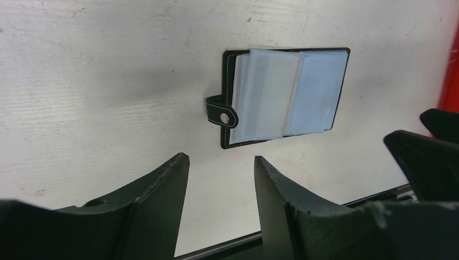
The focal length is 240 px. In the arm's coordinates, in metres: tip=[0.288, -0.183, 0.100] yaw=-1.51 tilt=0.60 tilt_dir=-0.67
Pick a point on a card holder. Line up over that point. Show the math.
Card holder: pixel (222, 115)
Where the gripper would land: (183, 112)
Error right in the picture ~ 0.026 m
Error up in the picture ~ 0.005 m
Picture right, in the arm's axes = (cos(yaw), sin(yaw)) = (cos(-1.51), sin(-1.51)) = (0.061, -0.998)
Picture up, in the arm's axes = (-sin(yaw), cos(yaw)) = (0.998, 0.061)
Move = error right * picture right + error up * picture up = 0.026 * (0.061, -0.998) + 0.005 * (0.998, 0.061) = (0.007, -0.026) m
Goal = tip + move = (0.288, -0.183) + (0.007, -0.026) = (0.295, -0.209) m
Distance to move = sqrt(0.007**2 + (-0.026)**2) = 0.027 m
Already lined up (within 0.02 m)? 0.027 >= 0.02, so no
